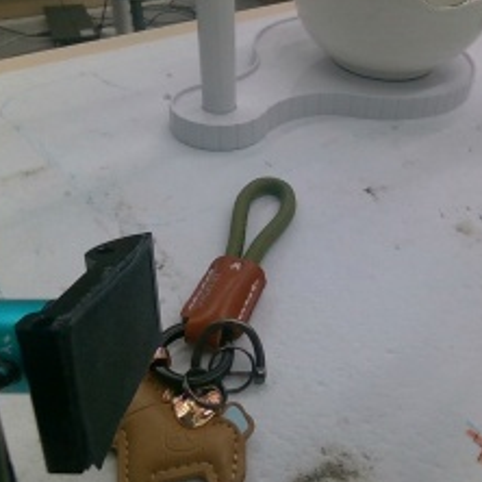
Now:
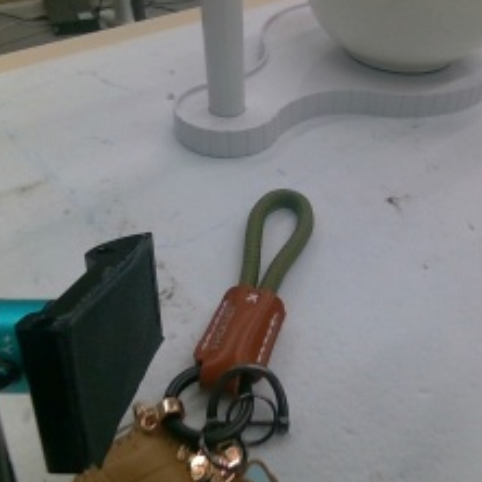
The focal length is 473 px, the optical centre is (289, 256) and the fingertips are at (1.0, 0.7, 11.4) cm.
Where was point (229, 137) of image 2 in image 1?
[220, 131]
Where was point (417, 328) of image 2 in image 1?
[388, 299]
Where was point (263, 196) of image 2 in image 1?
[250, 182]
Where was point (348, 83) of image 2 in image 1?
[333, 87]
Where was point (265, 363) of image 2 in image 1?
[246, 321]
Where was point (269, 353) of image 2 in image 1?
[250, 314]
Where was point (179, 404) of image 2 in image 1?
[165, 353]
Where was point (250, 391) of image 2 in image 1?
[231, 344]
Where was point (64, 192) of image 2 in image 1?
[65, 176]
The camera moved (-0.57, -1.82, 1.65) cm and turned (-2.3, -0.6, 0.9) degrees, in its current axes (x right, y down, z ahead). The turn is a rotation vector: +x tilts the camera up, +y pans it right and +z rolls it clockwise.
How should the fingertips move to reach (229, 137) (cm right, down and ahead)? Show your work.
Match in image 1: (220, 131)
Lens distortion: small
Corrected for the turn = (220, 131) rotated by (2.3, 0.6, -0.9) degrees = (222, 112)
Parallax in y = 112 - 137 = -25 px
Pixels from centre = 112 - 256 = -144 px
Depth = (focal length × move down - pixels from centre × move ahead) / parallax = (473 × (-1.82) - (-144) × 1.65) / (-25) = (-860.86 - (-237.6)) / (-25) = -623.26 / (-25) = 24.9 cm
Right of the camera = (x - centre x) × depth / focal length = (229 - 289) × 24.9 / 473 = -3.2 cm
Down from the camera = (y - centre y) × depth / focal length = (137 - 256) × 24.9 / 473 = -6.3 cm
From the fingertips = (right, down, depth) - fingertips = (-3.2, -6.3, 24.9) - (1.0, 0.7, 11.4) = (-4.2, -7.0, 13.5) cm
Would the fingertips close on that exact spot? no
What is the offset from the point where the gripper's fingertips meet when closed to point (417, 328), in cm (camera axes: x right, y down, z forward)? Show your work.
Match in image 1: (388, 299)
Lens distortion: small
Corrected for the turn = (388, 299) rotated by (2.3, 0.6, -0.9) degrees = (393, 278)
Parallax in y = 278 - 328 = -50 px
Pixels from centre = 278 - 256 = 22 px
Depth = (focal length × move down - pixels from centre × move ahead) / parallax = (473 × (-1.82) - 22 × 1.65) / (-50) = (-860.86 - 36.3) / (-50) = -897.16 / (-50) = 17.9 cm
Right of the camera = (x - centre x) × depth / focal length = (417 - 289) × 17.9 / 473 = 4.8 cm
Down from the camera = (y - centre y) × depth / focal length = (328 - 256) × 17.9 / 473 = 2.7 cm
From the fingertips = (right, down, depth) - fingertips = (4.8, 2.7, 17.9) - (1.0, 0.7, 11.4) = (3.8, 2.0, 6.5) cm
Would the fingertips close on that exact spot? no
